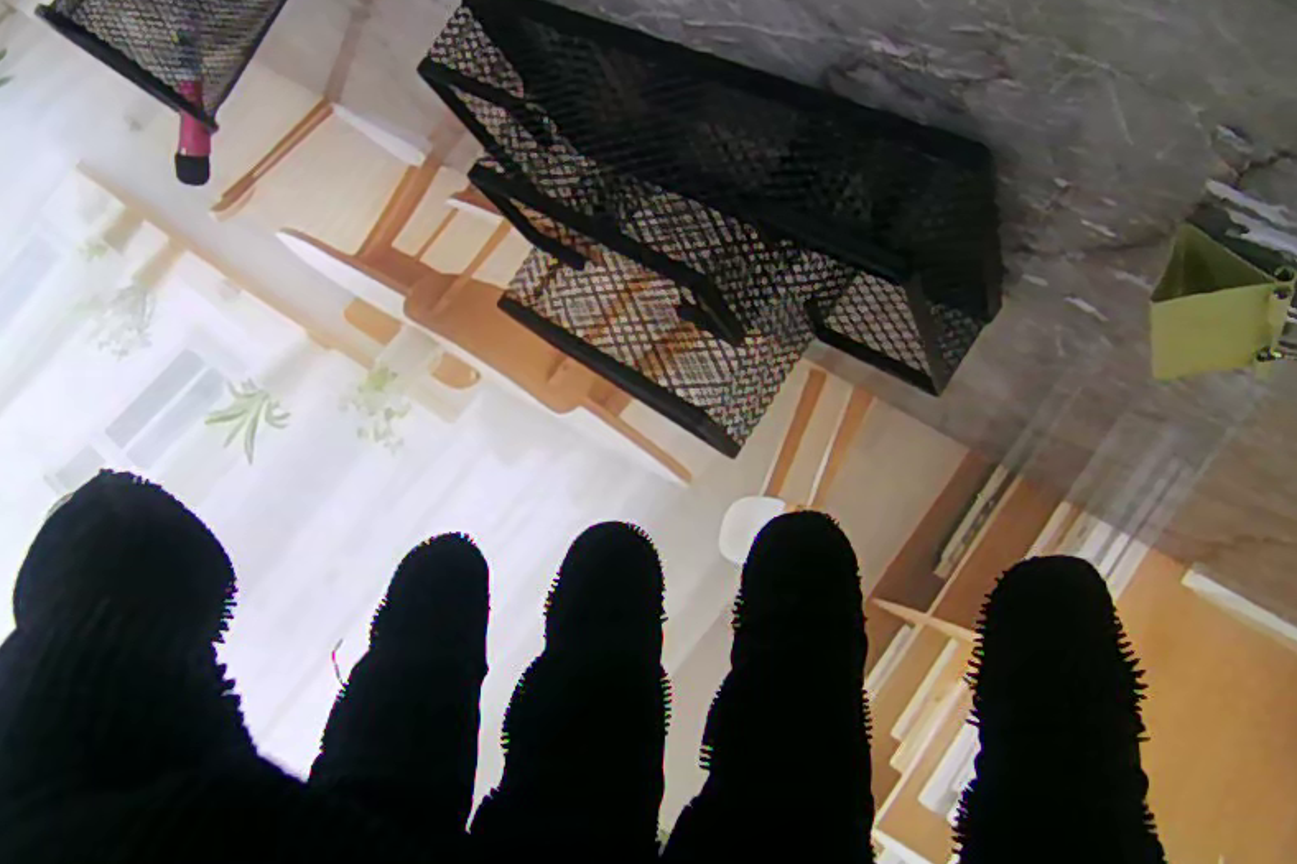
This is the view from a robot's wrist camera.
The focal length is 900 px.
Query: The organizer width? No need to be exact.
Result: ~0.12 m
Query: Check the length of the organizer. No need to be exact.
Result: ~0.19 m
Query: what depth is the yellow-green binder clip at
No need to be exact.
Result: ~0.22 m
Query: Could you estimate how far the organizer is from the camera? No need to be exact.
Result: ~0.29 m
